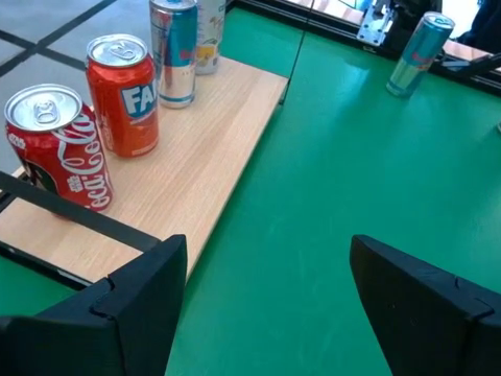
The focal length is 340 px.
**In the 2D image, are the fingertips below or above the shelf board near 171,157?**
below

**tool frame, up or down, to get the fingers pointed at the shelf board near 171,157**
down

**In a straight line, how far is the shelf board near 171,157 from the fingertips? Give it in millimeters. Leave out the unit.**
321

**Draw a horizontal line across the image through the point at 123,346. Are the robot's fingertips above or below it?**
above

